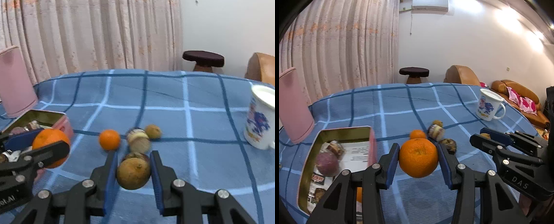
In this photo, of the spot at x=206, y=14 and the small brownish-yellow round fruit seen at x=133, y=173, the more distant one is the spot at x=206, y=14.
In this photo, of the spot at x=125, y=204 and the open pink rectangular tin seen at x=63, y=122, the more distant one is the open pink rectangular tin seen at x=63, y=122.
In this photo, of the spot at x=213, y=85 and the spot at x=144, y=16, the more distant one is the spot at x=144, y=16.
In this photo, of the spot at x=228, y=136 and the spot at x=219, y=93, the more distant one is the spot at x=219, y=93.
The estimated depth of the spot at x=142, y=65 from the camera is 1.776 meters.
